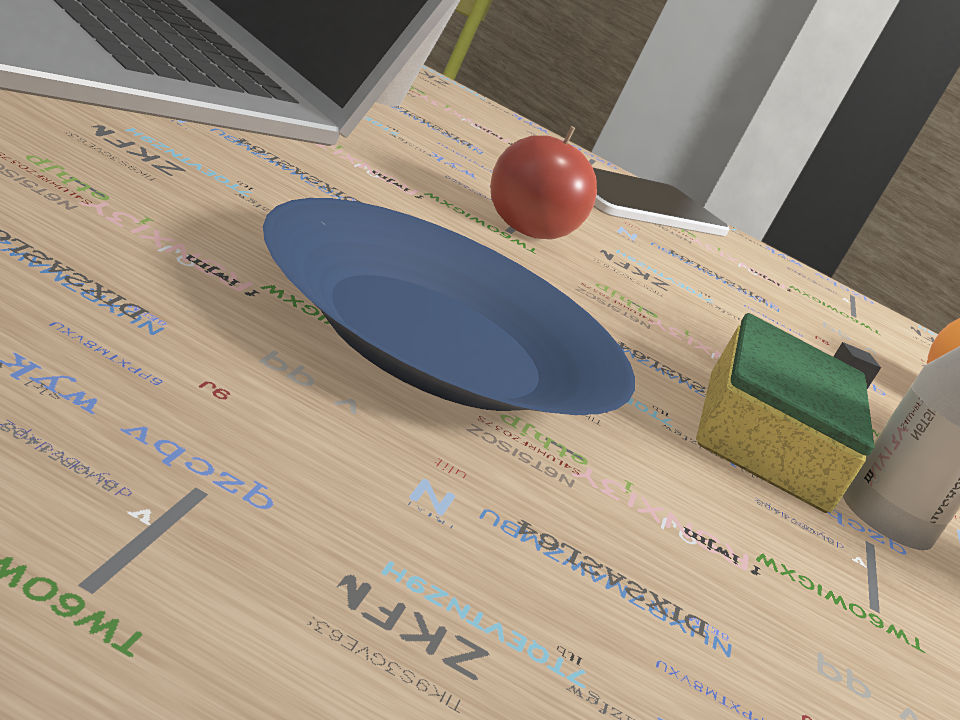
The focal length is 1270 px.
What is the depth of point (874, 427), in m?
0.704
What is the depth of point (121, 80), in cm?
62.1
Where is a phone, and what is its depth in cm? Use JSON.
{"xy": [653, 204], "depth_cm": 90.5}
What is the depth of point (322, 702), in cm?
31.4
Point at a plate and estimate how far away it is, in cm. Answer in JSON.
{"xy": [447, 310], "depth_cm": 56.7}
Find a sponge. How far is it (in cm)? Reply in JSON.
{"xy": [787, 414], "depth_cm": 55.2}
